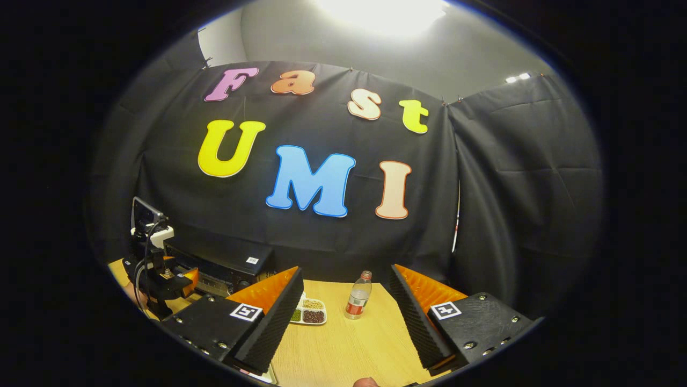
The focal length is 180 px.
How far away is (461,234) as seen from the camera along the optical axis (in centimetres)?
67.0

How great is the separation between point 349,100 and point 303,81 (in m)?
0.269

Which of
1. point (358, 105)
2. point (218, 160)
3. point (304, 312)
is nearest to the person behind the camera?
point (304, 312)

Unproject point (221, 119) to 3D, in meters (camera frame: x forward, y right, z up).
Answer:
(0.570, -0.573, 0.412)

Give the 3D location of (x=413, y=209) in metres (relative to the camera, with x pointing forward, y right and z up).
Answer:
(0.718, 0.302, -0.062)

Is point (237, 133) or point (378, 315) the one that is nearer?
point (378, 315)

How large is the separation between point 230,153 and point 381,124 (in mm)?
690

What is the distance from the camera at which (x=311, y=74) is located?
0.676 m

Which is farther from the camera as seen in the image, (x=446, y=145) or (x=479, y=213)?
(x=446, y=145)

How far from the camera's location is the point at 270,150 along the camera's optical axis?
62.1 cm

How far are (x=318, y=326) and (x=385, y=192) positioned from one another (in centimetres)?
61.1

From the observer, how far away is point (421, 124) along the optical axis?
772 mm

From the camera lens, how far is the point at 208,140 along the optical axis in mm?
556

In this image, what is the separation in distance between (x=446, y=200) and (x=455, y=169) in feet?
0.655

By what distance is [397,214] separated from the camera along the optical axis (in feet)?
2.299

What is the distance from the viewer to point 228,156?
1.920 feet

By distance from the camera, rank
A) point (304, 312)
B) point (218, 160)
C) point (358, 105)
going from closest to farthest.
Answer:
1. point (304, 312)
2. point (218, 160)
3. point (358, 105)

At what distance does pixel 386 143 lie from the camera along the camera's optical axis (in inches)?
28.21

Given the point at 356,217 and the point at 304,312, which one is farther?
the point at 356,217

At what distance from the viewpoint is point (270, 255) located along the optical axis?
19.80 inches

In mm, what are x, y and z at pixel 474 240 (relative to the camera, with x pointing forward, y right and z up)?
(589, 585, -219)

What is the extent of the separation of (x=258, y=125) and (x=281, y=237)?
0.541m

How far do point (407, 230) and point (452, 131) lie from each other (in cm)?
70.5
